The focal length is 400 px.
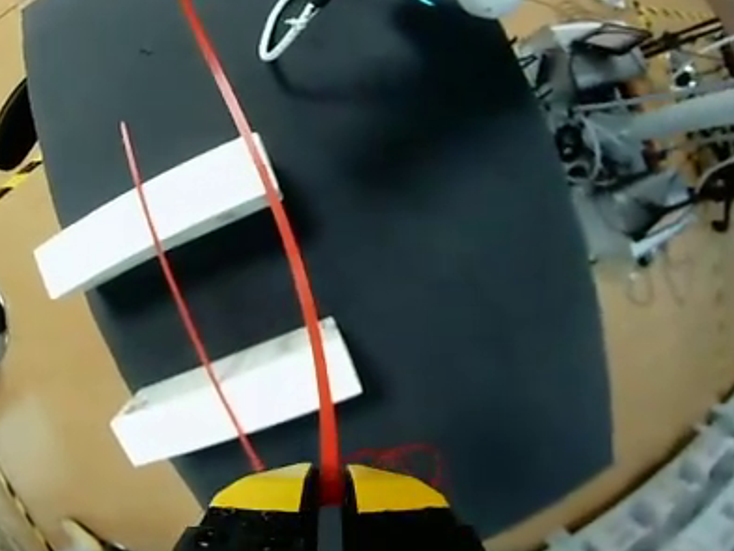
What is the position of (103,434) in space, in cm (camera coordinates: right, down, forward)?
(-99.5, 59.8, 117.3)

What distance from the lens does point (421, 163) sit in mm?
492

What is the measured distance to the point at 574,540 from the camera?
1434 millimetres

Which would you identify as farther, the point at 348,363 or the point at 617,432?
the point at 617,432

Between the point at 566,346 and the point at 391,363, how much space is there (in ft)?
0.93

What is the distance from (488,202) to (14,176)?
161.6 cm

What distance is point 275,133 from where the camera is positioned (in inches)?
18.05

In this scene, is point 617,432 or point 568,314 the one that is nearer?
point 568,314

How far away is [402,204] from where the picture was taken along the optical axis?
1.617 feet

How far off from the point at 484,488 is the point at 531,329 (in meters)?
0.27

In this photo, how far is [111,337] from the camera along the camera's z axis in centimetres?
44.2

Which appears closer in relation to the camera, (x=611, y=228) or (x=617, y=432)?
(x=611, y=228)

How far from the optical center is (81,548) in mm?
1088

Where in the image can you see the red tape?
(327, 398)

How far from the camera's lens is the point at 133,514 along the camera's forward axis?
1.22m

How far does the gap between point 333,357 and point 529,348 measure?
0.32 m

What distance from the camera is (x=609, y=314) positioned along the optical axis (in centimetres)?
145.3

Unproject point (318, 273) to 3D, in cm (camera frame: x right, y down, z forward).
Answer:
(-5.9, -0.2, 48.3)
